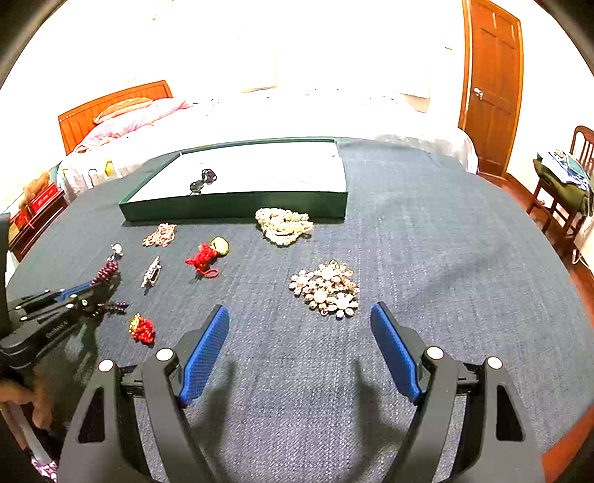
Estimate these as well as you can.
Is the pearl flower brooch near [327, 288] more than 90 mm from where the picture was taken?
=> Yes.
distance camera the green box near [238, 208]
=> Maybe 249 mm.
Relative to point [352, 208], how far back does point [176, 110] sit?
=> Looks like 1019 mm.
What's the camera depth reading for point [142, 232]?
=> It's roughly 256 mm from the lens.
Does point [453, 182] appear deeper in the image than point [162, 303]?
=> Yes.
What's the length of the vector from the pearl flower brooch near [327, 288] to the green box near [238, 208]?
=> Roughly 142 mm in a straight line.
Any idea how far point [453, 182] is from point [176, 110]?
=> approx 1788 mm
